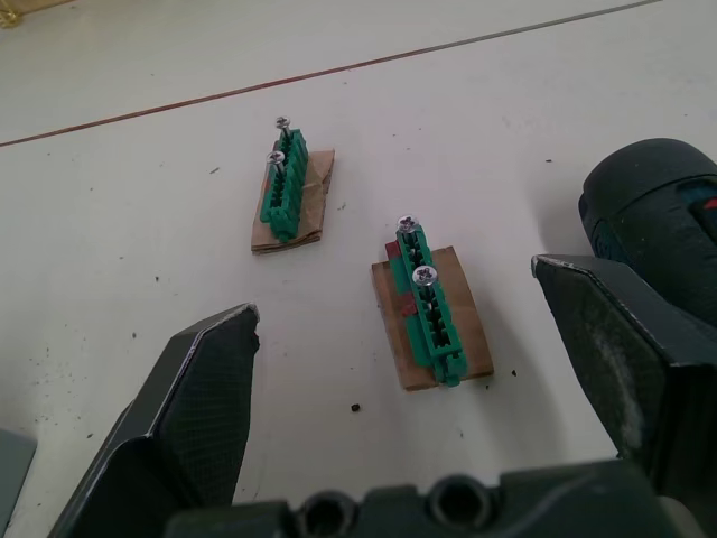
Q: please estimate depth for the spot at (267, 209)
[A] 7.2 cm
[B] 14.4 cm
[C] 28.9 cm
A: B
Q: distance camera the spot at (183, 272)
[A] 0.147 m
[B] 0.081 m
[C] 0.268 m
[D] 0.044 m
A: A
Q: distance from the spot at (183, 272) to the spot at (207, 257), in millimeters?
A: 10 mm
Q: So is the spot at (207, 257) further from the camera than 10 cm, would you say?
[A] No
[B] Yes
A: B
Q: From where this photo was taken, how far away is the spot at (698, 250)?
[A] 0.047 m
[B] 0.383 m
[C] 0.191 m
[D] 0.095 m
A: D
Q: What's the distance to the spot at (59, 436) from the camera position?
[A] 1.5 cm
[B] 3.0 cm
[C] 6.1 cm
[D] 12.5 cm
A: D
